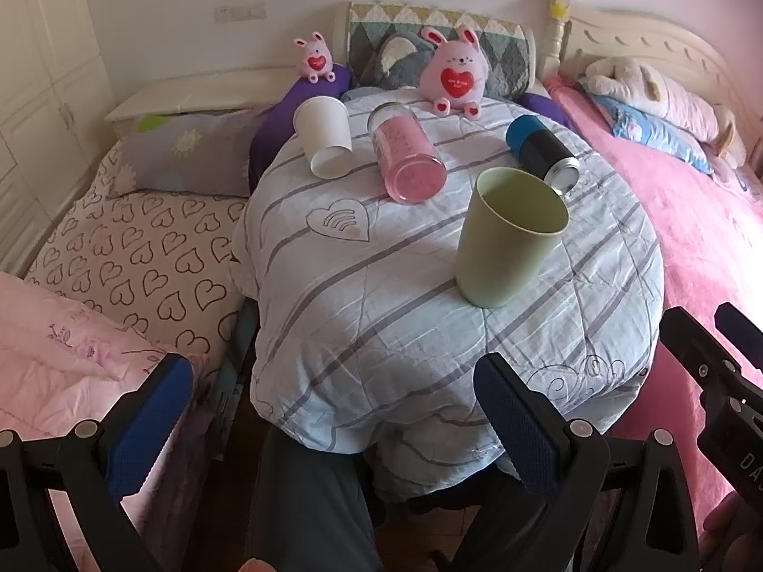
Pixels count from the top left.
Figure out whether the pink plush rabbit at pixel [455, 75] or the white paper cup at pixel [324, 138] is nearer the camera.
The white paper cup.
For the round table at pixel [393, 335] and the pink cup at pixel [407, 153], which is farther from the camera?
The pink cup.
Which one is closer to the lens, the smaller pink rabbit at pixel [315, 57] or the green cup at pixel [507, 240], in this image?
The green cup.
width check, the pink cup at pixel [407, 153] vs 1.6 inches: is it wider
(Y/N)
Y.
how far is the white paper cup at pixel [324, 138] from the pink plush rabbit at pixel [455, 75] in real life
(Unit: inches)
~11.5 inches.
What's the grasp width for the white paper cup at pixel [324, 138], in inches?
~2.4 inches.
